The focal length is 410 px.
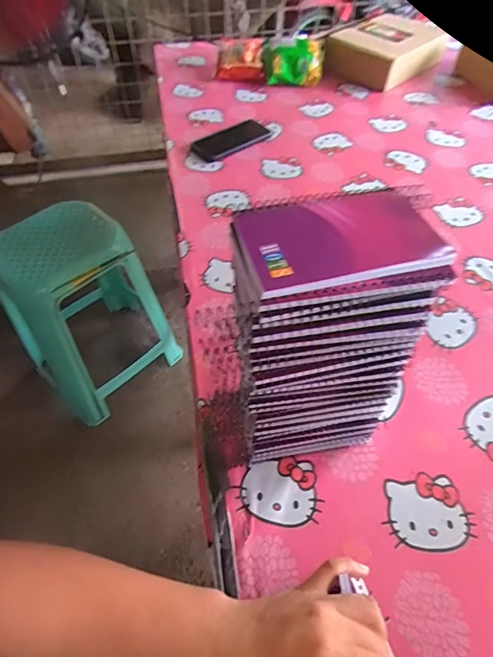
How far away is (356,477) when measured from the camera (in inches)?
17.36

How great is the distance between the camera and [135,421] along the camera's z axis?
4.745 feet

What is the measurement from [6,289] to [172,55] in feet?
2.551

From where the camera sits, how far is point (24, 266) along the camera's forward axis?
1.048m

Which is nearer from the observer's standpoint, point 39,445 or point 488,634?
point 488,634

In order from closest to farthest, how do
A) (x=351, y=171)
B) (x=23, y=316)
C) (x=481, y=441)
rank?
(x=481, y=441)
(x=351, y=171)
(x=23, y=316)

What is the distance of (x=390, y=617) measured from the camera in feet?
1.202

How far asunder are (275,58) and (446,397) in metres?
0.915

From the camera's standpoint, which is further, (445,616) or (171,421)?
(171,421)

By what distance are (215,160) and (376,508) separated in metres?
0.669

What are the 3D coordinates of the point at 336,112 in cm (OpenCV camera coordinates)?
(20.9, -50.2, 94.7)

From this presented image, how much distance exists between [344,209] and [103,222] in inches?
36.72

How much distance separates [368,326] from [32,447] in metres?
1.300

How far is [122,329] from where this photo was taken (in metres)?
1.664

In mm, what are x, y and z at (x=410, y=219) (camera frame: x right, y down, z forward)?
(118, -78, 294)

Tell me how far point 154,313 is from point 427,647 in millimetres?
1147

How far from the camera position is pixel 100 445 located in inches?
52.83

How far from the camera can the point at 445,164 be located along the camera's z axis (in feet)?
2.654

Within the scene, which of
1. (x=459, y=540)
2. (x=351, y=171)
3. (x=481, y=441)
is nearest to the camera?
(x=459, y=540)

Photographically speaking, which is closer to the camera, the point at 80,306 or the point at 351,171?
the point at 351,171

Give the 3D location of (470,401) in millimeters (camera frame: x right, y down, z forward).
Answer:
(273, 89, 497)

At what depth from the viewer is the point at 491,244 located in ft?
2.198

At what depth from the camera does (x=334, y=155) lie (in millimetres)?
825
